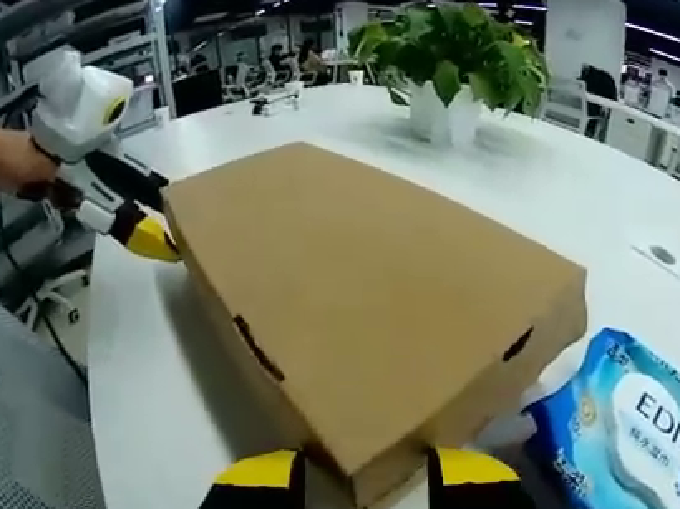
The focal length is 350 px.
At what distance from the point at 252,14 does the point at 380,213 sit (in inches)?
279.28

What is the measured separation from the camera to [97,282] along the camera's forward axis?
0.341 meters

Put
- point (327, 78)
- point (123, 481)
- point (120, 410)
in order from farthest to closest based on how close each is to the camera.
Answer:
1. point (327, 78)
2. point (120, 410)
3. point (123, 481)

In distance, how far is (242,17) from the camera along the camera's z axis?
209.93 inches

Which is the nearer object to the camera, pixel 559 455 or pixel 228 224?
pixel 559 455

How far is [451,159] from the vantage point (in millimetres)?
560

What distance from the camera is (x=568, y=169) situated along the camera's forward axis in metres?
0.543

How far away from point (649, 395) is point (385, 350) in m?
0.168

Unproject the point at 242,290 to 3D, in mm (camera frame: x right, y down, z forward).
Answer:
(-45, 16, 157)

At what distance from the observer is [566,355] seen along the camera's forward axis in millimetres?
209

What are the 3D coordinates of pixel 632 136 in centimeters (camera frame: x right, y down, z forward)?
(230.2, -106.1, 196.5)

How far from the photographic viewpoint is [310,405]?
0.104m

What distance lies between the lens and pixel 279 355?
0.405 feet

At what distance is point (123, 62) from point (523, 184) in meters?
2.852

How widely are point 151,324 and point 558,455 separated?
0.313 m

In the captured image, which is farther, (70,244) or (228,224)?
(70,244)

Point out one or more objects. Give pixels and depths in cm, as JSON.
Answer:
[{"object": "potted plant", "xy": [455, 65], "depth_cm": 47.9}]

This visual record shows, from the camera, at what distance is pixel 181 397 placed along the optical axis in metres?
0.209
